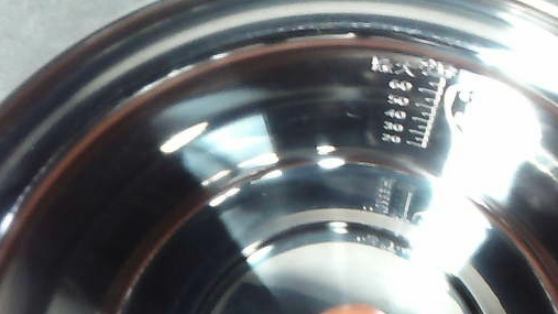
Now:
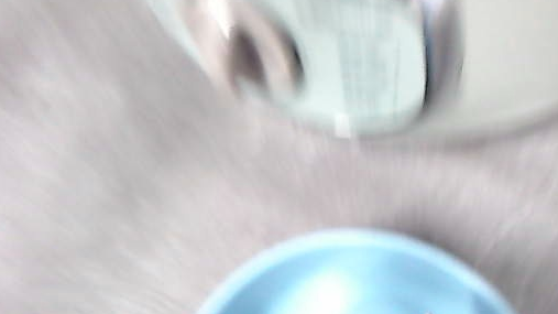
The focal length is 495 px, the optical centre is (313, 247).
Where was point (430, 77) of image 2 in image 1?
out of view
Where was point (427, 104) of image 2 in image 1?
out of view
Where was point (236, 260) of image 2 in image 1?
out of view
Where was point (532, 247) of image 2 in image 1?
out of view
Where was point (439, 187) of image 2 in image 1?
out of view
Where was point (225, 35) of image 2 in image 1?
out of view
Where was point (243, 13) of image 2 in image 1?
out of view
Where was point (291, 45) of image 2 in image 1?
out of view
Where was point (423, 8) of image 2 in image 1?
out of view
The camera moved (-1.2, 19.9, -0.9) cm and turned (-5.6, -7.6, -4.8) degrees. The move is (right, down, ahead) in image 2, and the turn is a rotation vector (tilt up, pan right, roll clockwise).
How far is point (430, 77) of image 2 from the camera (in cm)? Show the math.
Same point in image 1: out of view, so can't triangulate
Estimated depth ≈ 14.6 cm
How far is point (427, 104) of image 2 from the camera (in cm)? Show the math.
Same point in image 1: out of view, so can't triangulate
Estimated depth ≈ 16.1 cm
